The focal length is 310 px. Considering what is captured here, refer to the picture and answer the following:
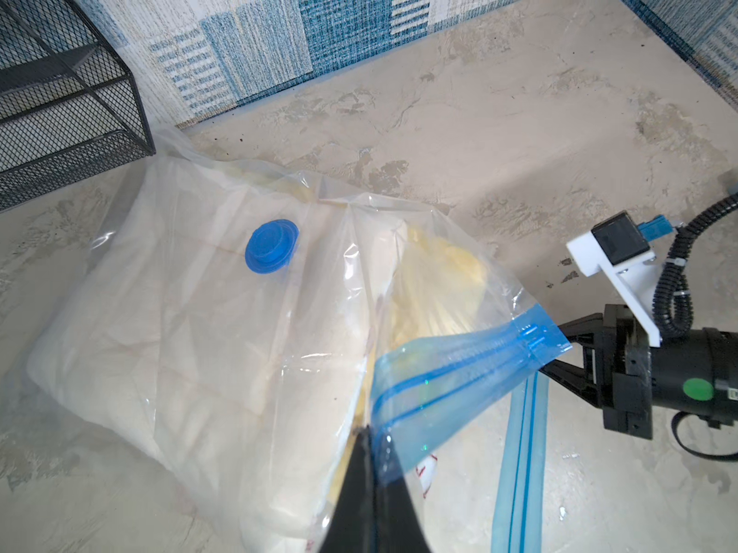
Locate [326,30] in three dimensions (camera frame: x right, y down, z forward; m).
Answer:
(-0.061, -0.337, 0.448)

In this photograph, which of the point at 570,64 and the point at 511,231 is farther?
the point at 570,64

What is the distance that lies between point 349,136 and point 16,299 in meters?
0.465

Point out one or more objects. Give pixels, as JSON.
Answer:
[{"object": "blue zip-seal strip", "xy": [464, 364]}, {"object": "vacuum bag", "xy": [187, 335]}, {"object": "blue valve cap", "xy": [270, 244]}]

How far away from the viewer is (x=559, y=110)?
0.440 metres

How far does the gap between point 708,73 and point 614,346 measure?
0.590 meters

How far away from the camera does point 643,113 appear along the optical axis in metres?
0.433

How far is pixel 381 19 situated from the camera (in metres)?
0.465

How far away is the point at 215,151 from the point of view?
0.448m

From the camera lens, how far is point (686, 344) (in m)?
0.212

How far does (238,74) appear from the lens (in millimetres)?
446

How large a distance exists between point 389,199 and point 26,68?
41.3cm

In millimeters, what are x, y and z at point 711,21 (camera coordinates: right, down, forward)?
(547, -380, 465)

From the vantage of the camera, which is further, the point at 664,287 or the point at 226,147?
the point at 226,147

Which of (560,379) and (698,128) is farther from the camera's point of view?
(698,128)

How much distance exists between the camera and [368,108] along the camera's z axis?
1.502 feet

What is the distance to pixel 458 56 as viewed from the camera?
478 millimetres

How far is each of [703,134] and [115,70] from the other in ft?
2.541
